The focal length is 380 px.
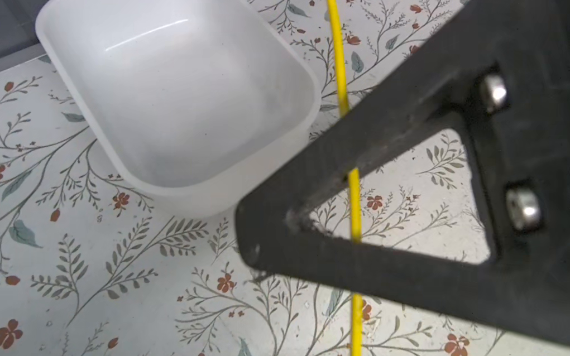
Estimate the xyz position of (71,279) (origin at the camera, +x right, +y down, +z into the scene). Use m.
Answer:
(-0.152, 0.070, 0.314)

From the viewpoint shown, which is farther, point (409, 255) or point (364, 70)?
point (364, 70)

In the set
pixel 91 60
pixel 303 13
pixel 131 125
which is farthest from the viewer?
pixel 303 13

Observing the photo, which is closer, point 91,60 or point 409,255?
point 409,255

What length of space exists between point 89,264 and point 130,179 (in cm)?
8.6

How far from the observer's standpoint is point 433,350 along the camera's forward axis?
267 mm

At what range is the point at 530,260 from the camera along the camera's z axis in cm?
6.0

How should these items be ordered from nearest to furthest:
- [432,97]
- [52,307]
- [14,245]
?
1. [432,97]
2. [52,307]
3. [14,245]

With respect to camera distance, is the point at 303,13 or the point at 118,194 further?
the point at 303,13

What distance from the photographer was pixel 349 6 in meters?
0.465

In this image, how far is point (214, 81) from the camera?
40.4 centimetres

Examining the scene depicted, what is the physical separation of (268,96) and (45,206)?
20.4cm

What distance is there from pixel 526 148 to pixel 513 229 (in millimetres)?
15

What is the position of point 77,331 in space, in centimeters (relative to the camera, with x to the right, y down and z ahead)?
(-13.9, 9.9, 29.5)

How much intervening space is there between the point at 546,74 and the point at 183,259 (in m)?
0.294

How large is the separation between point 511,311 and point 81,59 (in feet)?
1.378

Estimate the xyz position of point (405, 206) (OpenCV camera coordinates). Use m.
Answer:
(0.111, 0.024, 0.326)

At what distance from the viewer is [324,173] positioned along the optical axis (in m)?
0.085

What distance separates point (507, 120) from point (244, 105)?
33.9 cm

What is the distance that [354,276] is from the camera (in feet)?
0.259

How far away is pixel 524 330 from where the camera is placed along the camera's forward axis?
0.060 m

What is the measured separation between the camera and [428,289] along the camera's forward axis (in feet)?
0.230

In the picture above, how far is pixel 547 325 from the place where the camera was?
0.058 m
